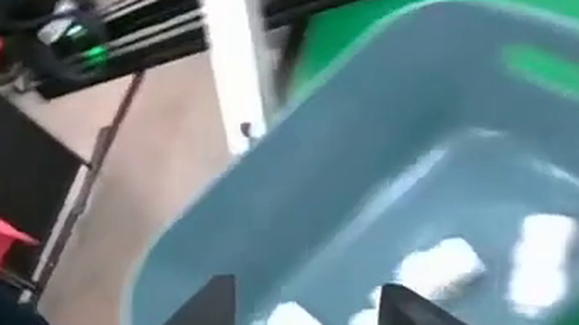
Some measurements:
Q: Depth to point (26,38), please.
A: The camera is 41.5 centimetres from point (26,38).
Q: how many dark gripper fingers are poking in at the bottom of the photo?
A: there are two dark fingers at the bottom edge.
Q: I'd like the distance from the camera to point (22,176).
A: About 177.4 centimetres.
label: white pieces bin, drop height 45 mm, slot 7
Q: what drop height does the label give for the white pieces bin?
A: 45 mm
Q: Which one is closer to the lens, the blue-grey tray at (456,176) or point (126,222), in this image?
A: The blue-grey tray at (456,176) is nearer.
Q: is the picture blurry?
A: yes, it's pretty blurry.
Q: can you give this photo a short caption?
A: a blurry wrist-camera view of a rounded bin with some white objects inside.
